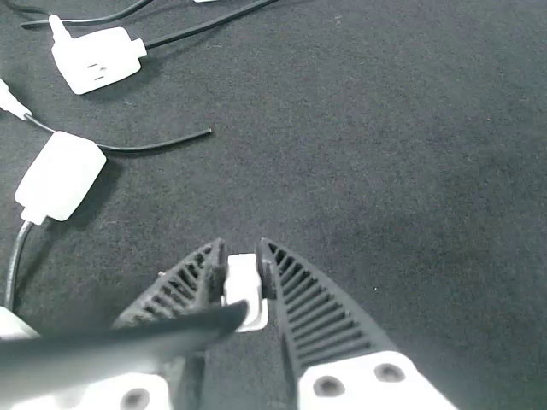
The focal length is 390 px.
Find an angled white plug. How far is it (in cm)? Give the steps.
Location: (57, 181)
Endpoints: (31, 221), (85, 139)
Span in pixels = √((85 − 31)² + (221 − 139)²) = 98 px
Physical span ≈ 5.5 cm
Depth = focal length × physical span / span in pixels = 390 × 5.5 / 98 = 21.9 cm
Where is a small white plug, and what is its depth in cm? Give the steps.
Location: (94, 60)
Endpoints: (87, 91), (98, 31)
Span in pixels = √((98 − 87)² + (91 − 31)²) = 61 px
Physical span ≈ 4.0 cm
Depth = focal length × physical span / span in pixels = 390 × 4.0 / 61 = 25.6 cm
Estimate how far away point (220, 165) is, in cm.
23.9
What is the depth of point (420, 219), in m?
0.216
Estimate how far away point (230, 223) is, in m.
0.224
